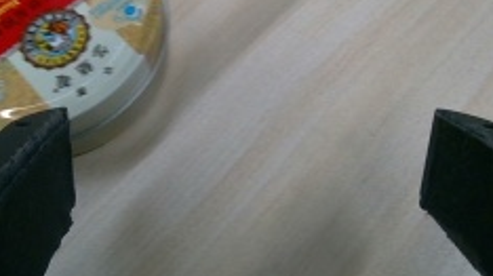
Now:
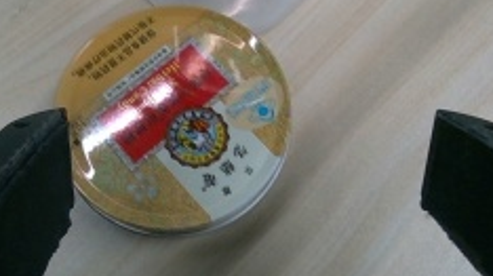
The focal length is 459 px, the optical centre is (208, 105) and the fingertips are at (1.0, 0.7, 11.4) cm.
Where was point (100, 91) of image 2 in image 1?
out of view
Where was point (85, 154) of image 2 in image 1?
out of view
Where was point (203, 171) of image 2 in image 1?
[57, 73]
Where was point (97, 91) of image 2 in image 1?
out of view
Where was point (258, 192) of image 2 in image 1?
[117, 92]
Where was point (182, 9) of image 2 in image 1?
out of view
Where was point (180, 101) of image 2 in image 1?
[41, 4]
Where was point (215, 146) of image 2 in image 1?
[74, 47]
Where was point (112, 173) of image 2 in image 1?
out of view
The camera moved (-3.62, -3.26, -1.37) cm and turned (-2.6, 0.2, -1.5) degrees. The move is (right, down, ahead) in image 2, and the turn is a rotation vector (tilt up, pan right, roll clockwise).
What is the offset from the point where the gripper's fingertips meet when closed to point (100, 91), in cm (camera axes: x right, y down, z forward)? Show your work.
Match in image 1: out of view, so can't triangulate
Depth: about 13.6 cm
Right of the camera = (x - centre x) * depth / focal length = (100 - 208) * 13.6 / 459 = -3.2 cm
Down from the camera = (y - centre y) * depth / focal length = (91 - 105) * 13.6 / 459 = -0.4 cm
Offset = (right, down, depth) - fingertips = (-3.2, -0.4, 13.6) - (1.0, 0.7, 11.4) = (-4.2, -1.1, 2.2) cm
Would the fingertips close on that exact spot? no
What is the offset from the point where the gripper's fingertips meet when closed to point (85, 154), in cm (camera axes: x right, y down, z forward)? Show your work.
Match in image 1: out of view, so can't triangulate
Depth: about 12.9 cm
Right of the camera = (x - centre x) * depth / focal length = (85 - 208) * 12.9 / 459 = -3.5 cm
Down from the camera = (y - centre y) * depth / focal length = (154 - 105) * 12.9 / 459 = 1.4 cm
Offset = (right, down, depth) - fingertips = (-3.5, 1.4, 12.9) - (1.0, 0.7, 11.4) = (-4.5, 0.7, 1.5) cm
Would the fingertips close on that exact spot? maybe
